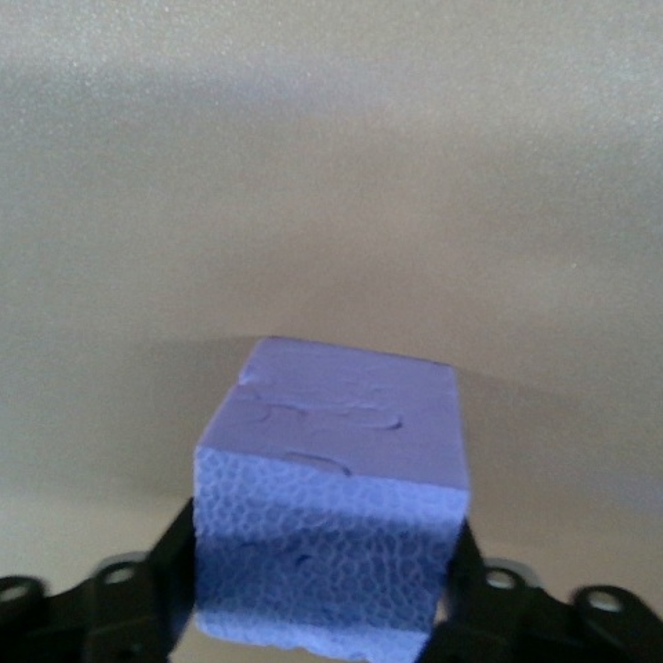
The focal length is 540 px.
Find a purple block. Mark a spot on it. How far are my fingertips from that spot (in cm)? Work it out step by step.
Where the fingertips would meet: at (324, 539), depth ≈ 16.4 cm
Purple block: at (333, 491), depth ≈ 11.0 cm
Ahead = object depth - fingertip depth = 11.0 - 16.4 = -5.4 cm
Right of the fingertips ≈ 0.5 cm
Down from the fingertips ≈ -3.1 cm
Distance = √(ahead² + right² + down²) = √((-5.4)² + 0.5² + (-3.1)²) = 6.2 cm
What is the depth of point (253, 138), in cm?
14.1
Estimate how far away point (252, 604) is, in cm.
12.5
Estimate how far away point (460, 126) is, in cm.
13.6
